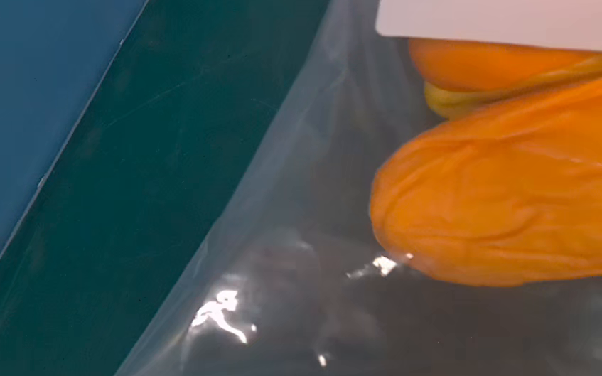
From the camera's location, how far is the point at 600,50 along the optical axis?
4.60 inches

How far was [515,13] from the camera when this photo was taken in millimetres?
125

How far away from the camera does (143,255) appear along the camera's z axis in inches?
9.43

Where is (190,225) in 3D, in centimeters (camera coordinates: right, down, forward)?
(-5.7, 1.9, 24.1)

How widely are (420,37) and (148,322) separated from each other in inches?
6.64

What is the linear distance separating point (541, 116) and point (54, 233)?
0.240 m

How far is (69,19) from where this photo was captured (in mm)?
324

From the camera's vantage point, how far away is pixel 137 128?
27.9 centimetres

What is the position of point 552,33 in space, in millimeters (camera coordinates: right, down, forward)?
(61, -35, 120)

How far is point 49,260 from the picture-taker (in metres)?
0.249

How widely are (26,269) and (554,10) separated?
25.9 cm

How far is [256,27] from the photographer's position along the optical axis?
29.5 centimetres

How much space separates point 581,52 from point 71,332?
0.231 metres

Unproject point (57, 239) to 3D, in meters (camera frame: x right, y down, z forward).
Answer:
(-0.133, 0.027, 0.254)

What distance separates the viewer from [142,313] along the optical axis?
0.225 meters

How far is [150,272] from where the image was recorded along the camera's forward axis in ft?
0.769

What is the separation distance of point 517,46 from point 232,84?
182 millimetres
